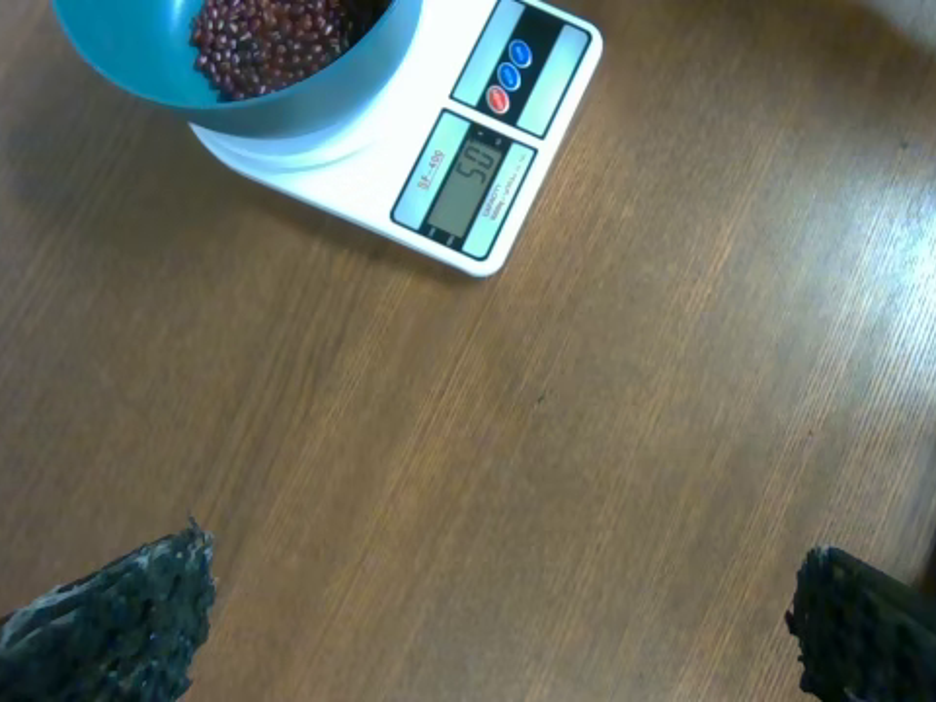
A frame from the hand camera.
(1) Tell me how much farther the gripper must advance to line up with the scale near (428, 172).
A) 100 cm
B) 52 cm
C) 27 cm
Solution: C
(2) What's the move from fingertips to the bowl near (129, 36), per gripper axis?
A) 18 cm right, 8 cm down and 26 cm forward
B) 18 cm left, 8 cm up and 26 cm forward
C) 18 cm right, 8 cm up and 26 cm forward
D) 18 cm left, 8 cm down and 26 cm forward
Solution: B
(3) I'm aiming for the display: left or right from here?
A) left
B) right
Solution: A
